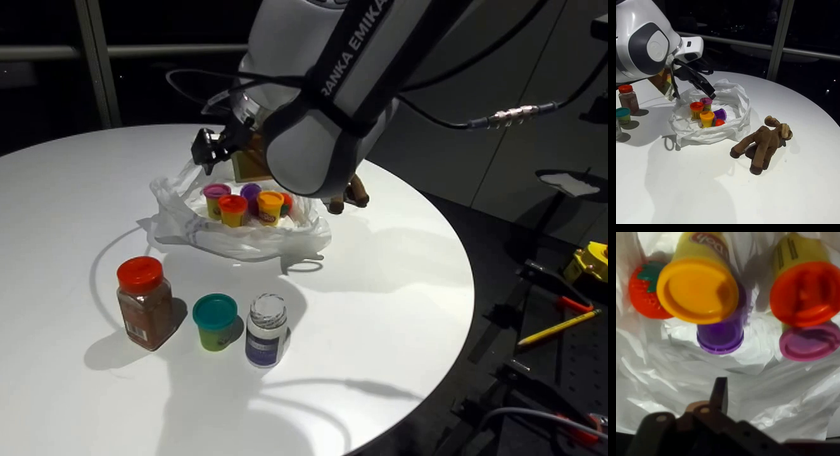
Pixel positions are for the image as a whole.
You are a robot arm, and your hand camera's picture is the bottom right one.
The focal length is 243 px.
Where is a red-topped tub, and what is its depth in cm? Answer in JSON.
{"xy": [809, 290], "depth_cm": 15.9}
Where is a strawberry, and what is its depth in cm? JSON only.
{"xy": [645, 293], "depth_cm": 17.6}
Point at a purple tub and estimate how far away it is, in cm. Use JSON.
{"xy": [720, 335], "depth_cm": 21.7}
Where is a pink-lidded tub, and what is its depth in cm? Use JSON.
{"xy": [811, 342], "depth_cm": 20.6}
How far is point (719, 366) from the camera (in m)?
0.315
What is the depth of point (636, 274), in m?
0.176
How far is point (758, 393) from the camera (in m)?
0.291
